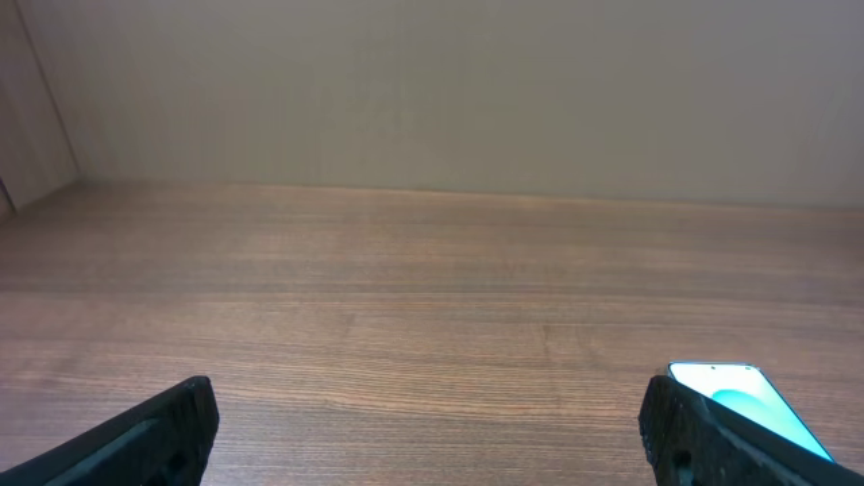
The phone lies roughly 32.0 cm from the fingertips.
